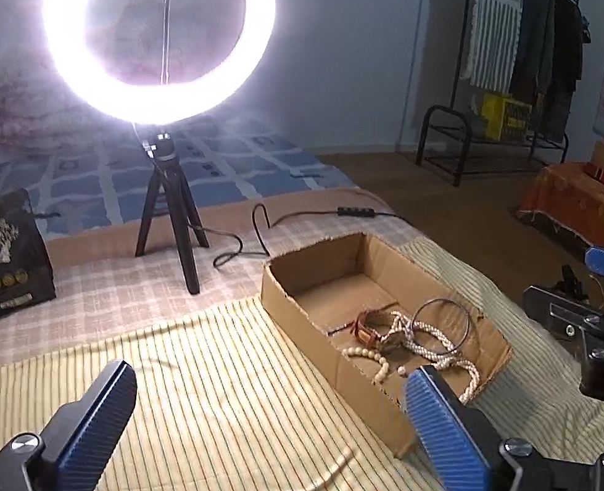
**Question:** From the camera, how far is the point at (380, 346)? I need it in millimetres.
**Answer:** 397 mm

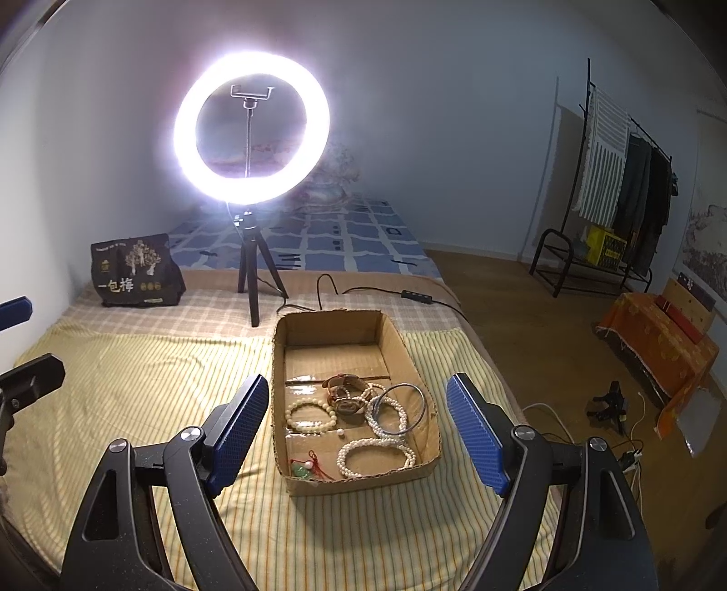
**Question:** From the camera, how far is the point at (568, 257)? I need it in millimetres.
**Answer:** 1345 mm

